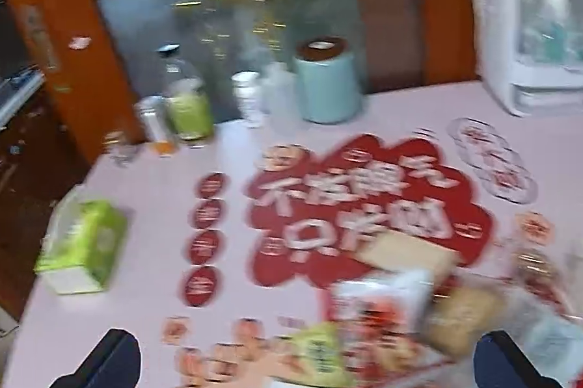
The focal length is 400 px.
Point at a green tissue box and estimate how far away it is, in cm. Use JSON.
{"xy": [82, 242], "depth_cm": 49.0}
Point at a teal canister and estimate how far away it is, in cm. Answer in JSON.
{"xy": [328, 80], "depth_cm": 64.2}
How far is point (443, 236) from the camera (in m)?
0.479
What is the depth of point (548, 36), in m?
0.537
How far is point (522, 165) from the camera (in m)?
0.542
